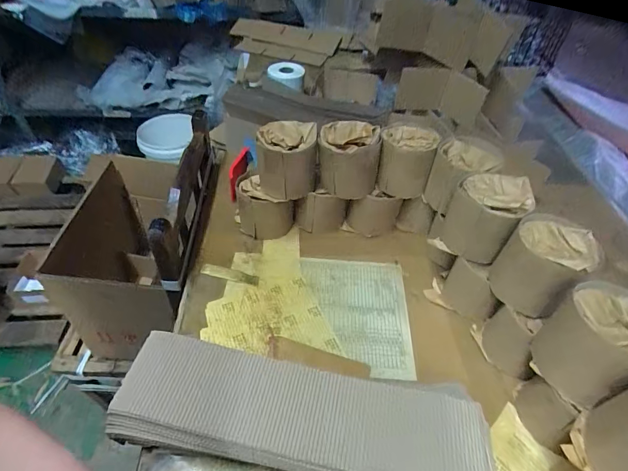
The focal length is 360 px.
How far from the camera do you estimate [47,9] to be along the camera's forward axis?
58.25 inches

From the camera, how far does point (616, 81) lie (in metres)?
1.501

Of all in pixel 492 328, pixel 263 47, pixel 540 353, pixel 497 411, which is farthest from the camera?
pixel 263 47

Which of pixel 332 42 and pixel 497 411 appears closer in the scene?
pixel 497 411

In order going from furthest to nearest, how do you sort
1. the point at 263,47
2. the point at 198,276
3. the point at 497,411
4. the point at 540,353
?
1. the point at 263,47
2. the point at 198,276
3. the point at 497,411
4. the point at 540,353

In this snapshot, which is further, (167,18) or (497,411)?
(167,18)

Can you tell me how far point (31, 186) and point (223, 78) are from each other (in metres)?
1.129

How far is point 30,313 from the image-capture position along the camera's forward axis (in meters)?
1.357

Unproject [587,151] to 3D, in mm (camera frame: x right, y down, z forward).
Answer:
(1174, -360, 1550)

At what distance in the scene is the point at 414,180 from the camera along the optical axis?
2.056 ft

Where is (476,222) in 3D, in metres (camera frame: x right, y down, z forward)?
(0.226, -0.018, 0.501)

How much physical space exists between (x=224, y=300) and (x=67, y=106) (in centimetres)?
201.4

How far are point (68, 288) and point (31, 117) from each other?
194.5cm

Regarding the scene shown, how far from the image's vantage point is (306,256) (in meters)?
0.652

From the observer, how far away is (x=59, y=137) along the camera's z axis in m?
2.050

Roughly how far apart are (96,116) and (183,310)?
6.021 ft

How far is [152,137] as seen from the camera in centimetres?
169.3

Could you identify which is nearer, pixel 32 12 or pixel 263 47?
pixel 263 47

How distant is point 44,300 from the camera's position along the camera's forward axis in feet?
4.453

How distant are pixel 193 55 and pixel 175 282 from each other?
146.2 cm

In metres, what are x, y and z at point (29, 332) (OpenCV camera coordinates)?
(-1.056, 0.359, 1.338)

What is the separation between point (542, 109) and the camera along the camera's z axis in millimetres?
1473

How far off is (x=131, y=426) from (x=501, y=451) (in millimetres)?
432
